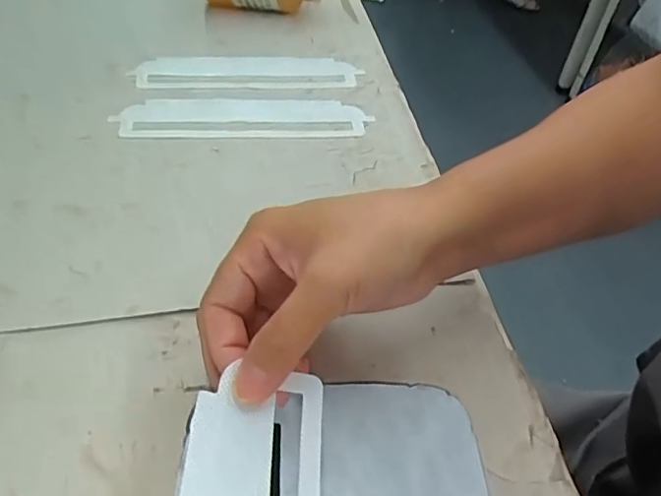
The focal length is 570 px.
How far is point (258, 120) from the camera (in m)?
0.438
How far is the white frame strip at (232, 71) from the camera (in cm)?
48.8
